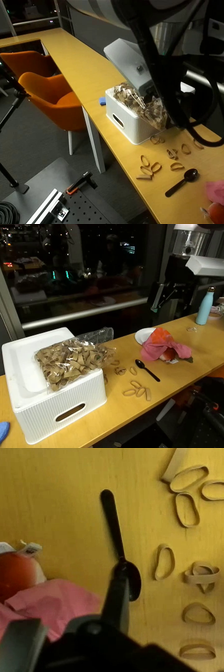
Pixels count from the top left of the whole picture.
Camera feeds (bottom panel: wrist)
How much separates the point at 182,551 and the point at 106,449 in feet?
0.554

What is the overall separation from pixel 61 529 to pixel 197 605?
0.731ft

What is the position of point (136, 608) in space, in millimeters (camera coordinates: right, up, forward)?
(36, -71, 543)

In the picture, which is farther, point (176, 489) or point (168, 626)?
point (168, 626)

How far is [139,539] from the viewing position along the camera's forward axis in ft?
1.639

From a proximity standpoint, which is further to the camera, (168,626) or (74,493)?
(168,626)

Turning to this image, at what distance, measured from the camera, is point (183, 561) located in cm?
51.1

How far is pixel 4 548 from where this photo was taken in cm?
50.6

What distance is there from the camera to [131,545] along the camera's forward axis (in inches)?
19.81

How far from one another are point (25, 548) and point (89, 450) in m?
0.142

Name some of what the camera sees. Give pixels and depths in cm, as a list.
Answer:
- black spoon (114, 526): 48.9 cm

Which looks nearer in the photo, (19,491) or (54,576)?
(19,491)

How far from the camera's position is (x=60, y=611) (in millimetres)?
490

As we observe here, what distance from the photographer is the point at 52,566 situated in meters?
0.518

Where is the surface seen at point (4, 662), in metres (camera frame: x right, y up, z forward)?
(-0.027, -0.027, 0.102)

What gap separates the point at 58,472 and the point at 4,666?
39.5 centimetres

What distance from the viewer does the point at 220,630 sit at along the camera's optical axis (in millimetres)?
557

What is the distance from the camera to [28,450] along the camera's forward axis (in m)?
0.460
